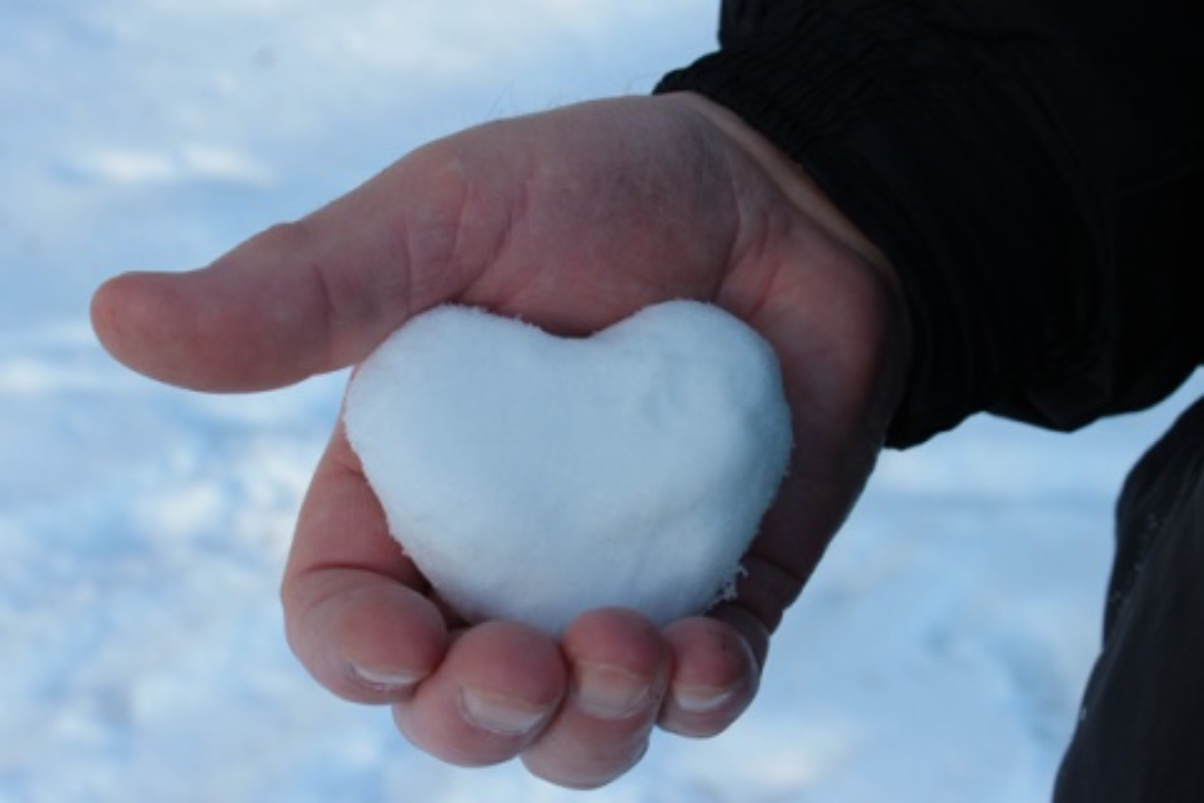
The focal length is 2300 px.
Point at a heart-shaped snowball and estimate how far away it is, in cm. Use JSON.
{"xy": [570, 457], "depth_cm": 39.6}
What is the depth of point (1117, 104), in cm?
45.1
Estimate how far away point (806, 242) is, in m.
0.456
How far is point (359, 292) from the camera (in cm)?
40.2
